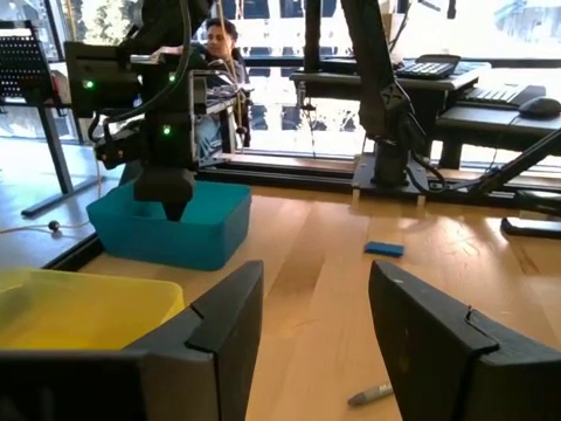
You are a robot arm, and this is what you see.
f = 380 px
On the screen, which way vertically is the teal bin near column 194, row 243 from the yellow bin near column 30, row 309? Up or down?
up

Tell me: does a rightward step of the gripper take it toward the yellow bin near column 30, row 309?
no

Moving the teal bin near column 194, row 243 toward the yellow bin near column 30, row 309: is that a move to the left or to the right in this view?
left

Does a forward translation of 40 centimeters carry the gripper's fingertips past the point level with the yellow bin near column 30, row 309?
yes

